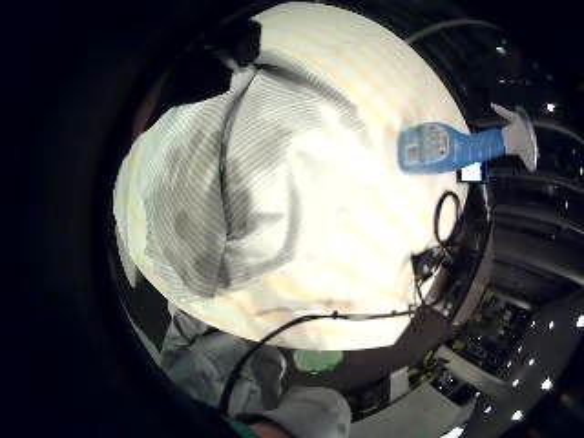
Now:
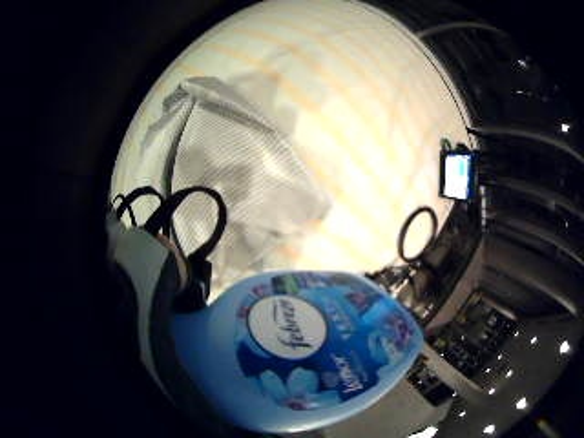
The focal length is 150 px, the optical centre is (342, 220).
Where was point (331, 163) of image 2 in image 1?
[384, 147]
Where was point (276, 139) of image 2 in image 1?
[352, 117]
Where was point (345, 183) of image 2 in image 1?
[396, 165]
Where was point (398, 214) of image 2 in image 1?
[433, 196]
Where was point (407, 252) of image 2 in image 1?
[441, 234]
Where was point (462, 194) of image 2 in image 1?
[478, 177]
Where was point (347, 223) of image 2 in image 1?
[399, 202]
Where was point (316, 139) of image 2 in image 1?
[372, 127]
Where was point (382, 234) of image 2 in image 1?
[423, 214]
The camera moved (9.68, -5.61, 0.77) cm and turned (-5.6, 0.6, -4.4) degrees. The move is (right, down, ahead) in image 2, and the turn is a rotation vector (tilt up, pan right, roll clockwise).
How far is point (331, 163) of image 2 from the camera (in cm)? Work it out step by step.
Match in image 1: (384, 147)
Lens distortion: too large to triangulate
Estimated depth ≈ 21.0 cm
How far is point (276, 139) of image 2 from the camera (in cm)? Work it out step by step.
Match in image 1: (352, 117)
Lens distortion: too large to triangulate
Estimated depth ≈ 14.2 cm
